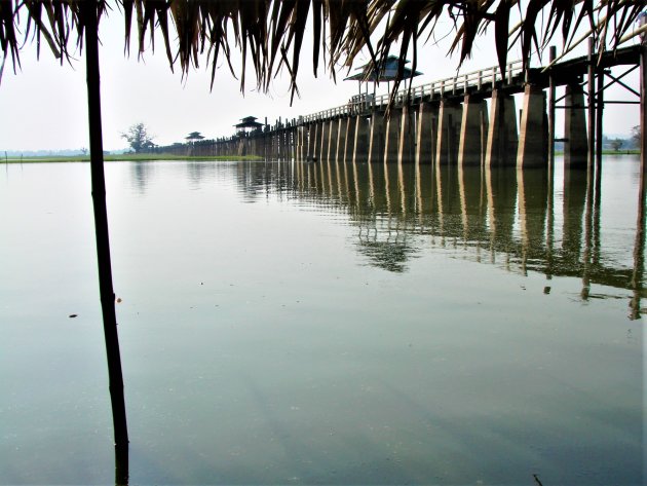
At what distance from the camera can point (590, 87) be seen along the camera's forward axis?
20.3 meters

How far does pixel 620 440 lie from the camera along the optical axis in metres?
3.05

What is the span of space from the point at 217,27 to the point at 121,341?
2.82m

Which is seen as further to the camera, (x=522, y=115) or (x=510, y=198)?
(x=522, y=115)

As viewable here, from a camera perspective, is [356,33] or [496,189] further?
[496,189]

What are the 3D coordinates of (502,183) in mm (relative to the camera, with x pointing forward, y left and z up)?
(20891, -5260, 1748)

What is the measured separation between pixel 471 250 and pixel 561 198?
25.8 ft

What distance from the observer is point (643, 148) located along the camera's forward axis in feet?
47.8

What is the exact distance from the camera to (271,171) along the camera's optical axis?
44688mm

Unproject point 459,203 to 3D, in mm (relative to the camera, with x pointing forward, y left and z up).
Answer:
(14305, -2735, 784)

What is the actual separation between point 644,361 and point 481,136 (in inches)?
1268

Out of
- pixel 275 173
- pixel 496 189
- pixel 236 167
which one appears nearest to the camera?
pixel 496 189

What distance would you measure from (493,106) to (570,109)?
4.71 meters

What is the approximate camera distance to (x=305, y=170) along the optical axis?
4328 cm

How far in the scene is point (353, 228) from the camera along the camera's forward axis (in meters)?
10.6

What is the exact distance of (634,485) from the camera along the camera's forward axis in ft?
8.80

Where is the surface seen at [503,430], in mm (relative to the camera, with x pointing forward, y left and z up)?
(3191, -808, -838)

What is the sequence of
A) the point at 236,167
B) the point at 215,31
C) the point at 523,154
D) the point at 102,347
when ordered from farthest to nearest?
the point at 236,167
the point at 523,154
the point at 102,347
the point at 215,31

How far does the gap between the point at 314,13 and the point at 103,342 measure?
3.13 meters

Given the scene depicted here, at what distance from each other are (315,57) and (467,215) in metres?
10.0

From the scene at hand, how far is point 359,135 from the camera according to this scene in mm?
54250

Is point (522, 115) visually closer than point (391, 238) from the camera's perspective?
No

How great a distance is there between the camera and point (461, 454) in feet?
9.77
